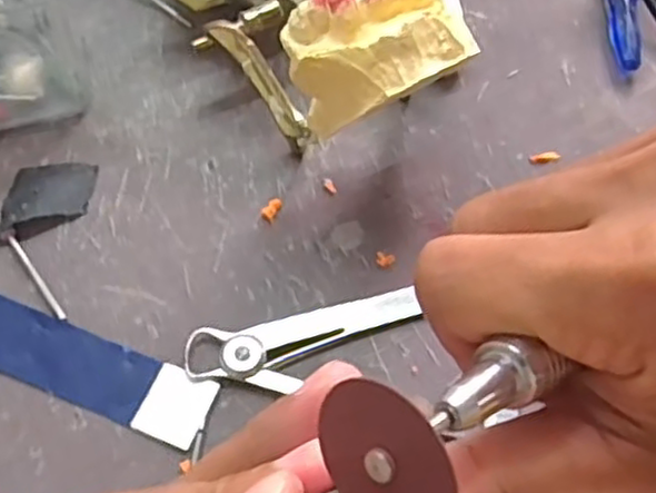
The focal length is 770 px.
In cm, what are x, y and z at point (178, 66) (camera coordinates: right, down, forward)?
(-5.7, -7.0, 29.4)

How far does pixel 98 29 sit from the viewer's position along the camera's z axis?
0.987 feet

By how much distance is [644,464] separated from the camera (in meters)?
0.142

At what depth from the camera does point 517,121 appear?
281 millimetres

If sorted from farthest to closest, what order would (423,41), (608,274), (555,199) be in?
(423,41) > (555,199) > (608,274)

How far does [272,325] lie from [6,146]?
12.1 cm

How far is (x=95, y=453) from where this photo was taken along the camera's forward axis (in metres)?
0.224

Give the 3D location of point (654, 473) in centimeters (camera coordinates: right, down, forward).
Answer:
(6.0, 4.2, 14.2)

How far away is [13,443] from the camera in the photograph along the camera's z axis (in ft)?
0.740

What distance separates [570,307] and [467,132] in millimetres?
158

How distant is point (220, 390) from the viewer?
230 millimetres

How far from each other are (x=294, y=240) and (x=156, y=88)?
0.278ft

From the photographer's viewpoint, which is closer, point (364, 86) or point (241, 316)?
point (364, 86)

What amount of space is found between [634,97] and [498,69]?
0.053 metres

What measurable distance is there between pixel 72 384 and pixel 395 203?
118mm

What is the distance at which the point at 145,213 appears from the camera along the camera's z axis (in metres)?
0.263

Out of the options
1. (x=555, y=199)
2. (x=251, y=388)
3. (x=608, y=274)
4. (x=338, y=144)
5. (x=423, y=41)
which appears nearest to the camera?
(x=608, y=274)

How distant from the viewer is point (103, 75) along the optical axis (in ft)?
0.952

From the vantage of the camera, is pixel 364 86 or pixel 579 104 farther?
pixel 579 104

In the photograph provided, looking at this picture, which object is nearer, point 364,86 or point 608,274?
point 608,274

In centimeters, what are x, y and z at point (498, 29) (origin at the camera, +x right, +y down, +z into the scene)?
(6.9, -8.8, 30.4)

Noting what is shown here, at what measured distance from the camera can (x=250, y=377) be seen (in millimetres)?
231

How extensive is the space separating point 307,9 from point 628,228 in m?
0.117
